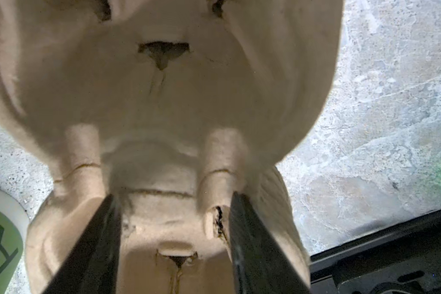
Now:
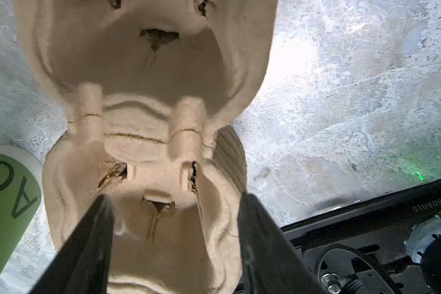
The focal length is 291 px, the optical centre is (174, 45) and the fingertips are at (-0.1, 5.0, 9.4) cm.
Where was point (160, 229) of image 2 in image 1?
[184, 293]
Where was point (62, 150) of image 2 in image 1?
[49, 220]
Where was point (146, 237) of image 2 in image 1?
out of view
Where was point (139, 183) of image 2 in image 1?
[151, 235]
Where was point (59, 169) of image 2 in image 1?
[47, 244]
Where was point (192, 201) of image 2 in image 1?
[218, 249]
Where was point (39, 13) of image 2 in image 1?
out of view
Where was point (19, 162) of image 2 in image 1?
out of view
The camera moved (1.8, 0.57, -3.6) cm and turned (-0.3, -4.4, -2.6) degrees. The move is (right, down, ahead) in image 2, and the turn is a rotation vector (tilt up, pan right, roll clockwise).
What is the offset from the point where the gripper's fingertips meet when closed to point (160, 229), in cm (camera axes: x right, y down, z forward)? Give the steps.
In image 1: (184, 293)
Lens distortion: small
With the camera's turn undone = (184, 293) rotated by (0.3, 4.4, 2.6) degrees = (195, 292)
Parallax in y = 292 - 229 = 63 px
Pixels from centre = 292 - 45 = 247 px
Depth = (focal length * move down - pixels from centre * move ahead) / parallax = (291 * 0.57 - 247 * (-3.6)) / 63 = (165.87 - (-889.2)) / 63 = 1055.07 / 63 = 16.7 cm
Right of the camera ~ -0.8 cm
Down from the camera ~ 9.9 cm
Offset = (right, down, depth) - fingertips = (-0.8, 9.9, 16.7) - (-0.1, 5.0, 9.4) = (-0.7, 4.9, 7.3) cm
Between the fingers? no
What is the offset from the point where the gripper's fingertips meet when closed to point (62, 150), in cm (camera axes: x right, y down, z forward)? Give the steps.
In image 1: (49, 220)
Lens distortion: small
With the camera's turn undone = (49, 220) rotated by (0.3, 4.4, 2.6) degrees = (68, 208)
Parallax in y = 208 - 150 = 58 px
Pixels from centre = 208 - 45 = 163 px
Depth = (focal length * move down - pixels from centre * move ahead) / parallax = (291 * 0.57 - 163 * (-3.6)) / 58 = (165.87 - (-586.8)) / 58 = 752.67 / 58 = 13.0 cm
Right of the camera ~ -5.0 cm
Down from the camera ~ 4.4 cm
Offset = (right, down, depth) - fingertips = (-5.0, 4.4, 13.0) - (-0.1, 5.0, 9.4) = (-4.9, -0.6, 3.6) cm
Between the fingers? no
